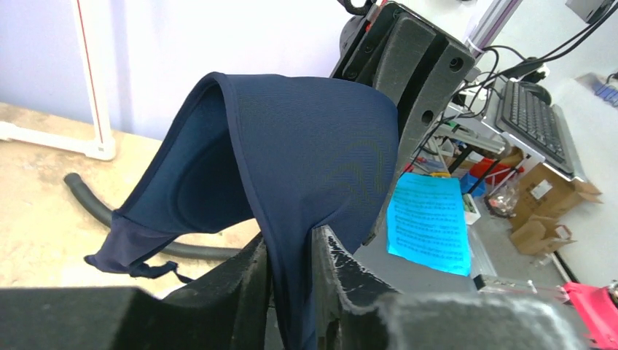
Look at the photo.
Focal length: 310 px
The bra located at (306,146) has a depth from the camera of 13.2 centimeters.
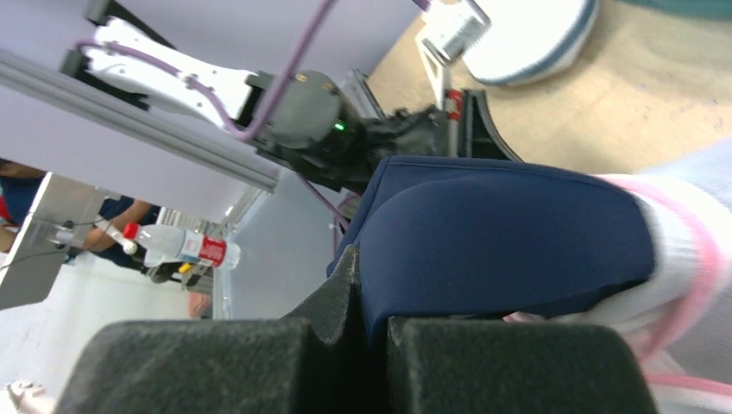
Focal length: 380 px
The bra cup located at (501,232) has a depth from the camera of 8.7 centimeters.
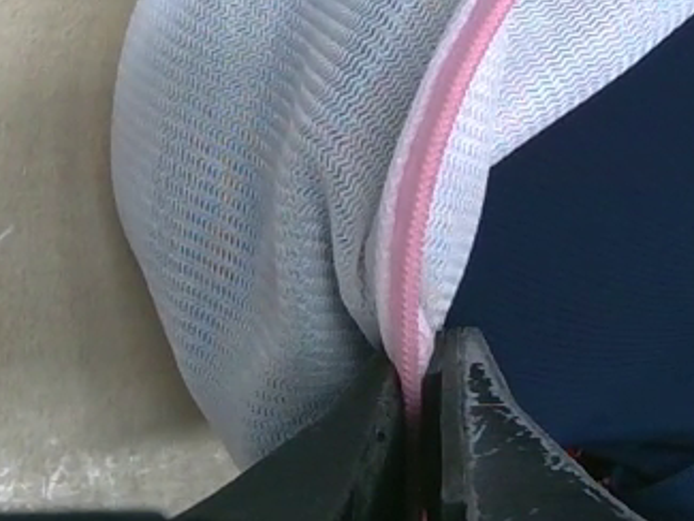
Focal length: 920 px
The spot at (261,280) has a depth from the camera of 14.2 centimeters.
